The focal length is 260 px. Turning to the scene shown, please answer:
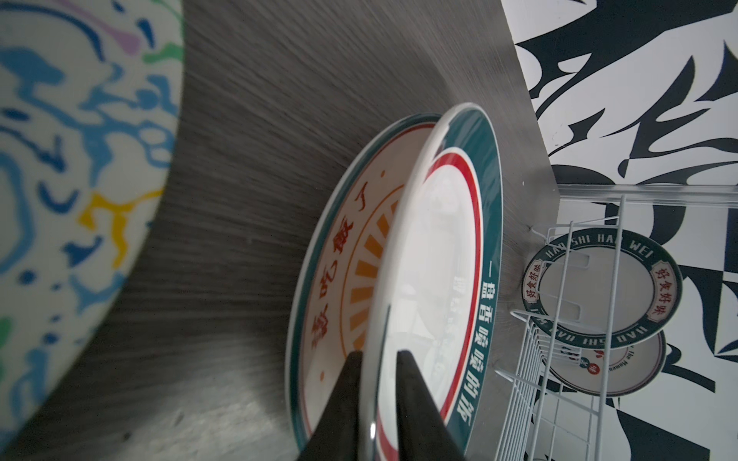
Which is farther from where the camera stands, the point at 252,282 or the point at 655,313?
the point at 655,313

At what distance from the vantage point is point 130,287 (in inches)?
2.82

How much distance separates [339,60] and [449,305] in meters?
0.162

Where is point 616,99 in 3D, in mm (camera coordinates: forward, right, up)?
(396, 365, 174)

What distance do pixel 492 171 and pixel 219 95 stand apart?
0.170 metres

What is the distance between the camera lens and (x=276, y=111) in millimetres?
97

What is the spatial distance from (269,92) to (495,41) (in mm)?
251

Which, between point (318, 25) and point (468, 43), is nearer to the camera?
point (318, 25)

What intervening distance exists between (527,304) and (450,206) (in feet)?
1.095

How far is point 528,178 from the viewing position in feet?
1.332

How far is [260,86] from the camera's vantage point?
0.302 ft

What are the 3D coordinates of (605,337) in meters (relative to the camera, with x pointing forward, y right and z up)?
(0.320, 0.282, -0.137)

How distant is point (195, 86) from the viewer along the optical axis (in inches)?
3.07

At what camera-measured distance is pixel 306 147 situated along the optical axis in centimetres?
10.8

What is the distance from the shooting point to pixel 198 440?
0.088 meters

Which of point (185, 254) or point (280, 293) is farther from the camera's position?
point (280, 293)

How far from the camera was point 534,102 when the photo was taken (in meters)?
0.436

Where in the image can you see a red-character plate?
[339,256]
